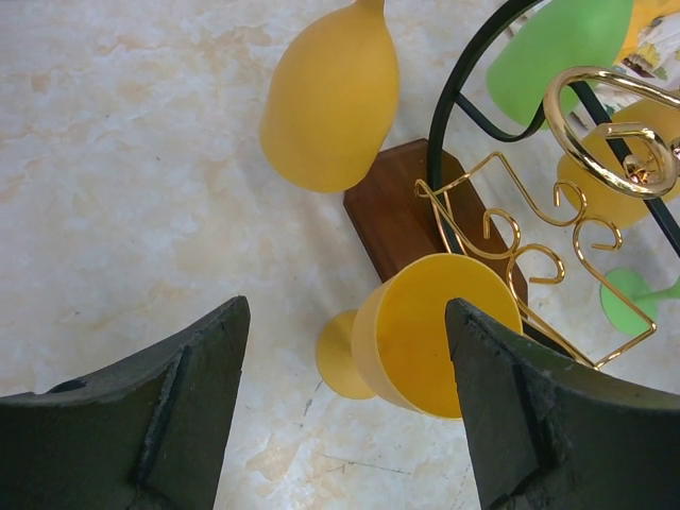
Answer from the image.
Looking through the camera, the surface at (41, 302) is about 308 millimetres away.
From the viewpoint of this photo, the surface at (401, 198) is 396 millimetres away.
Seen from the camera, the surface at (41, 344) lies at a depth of 300 millimetres.
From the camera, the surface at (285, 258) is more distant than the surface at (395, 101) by 127 millimetres.
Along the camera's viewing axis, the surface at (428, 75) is 470 millimetres out.
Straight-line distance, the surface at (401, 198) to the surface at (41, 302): 307 millimetres.
